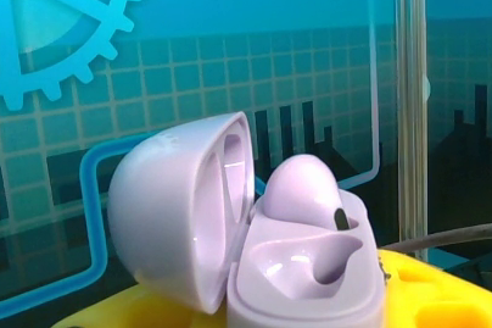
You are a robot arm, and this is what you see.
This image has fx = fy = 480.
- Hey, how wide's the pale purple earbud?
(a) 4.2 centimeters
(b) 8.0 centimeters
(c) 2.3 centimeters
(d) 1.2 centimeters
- (d) 1.2 centimeters
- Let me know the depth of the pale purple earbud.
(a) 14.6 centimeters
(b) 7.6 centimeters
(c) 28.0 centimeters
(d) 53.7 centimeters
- (b) 7.6 centimeters
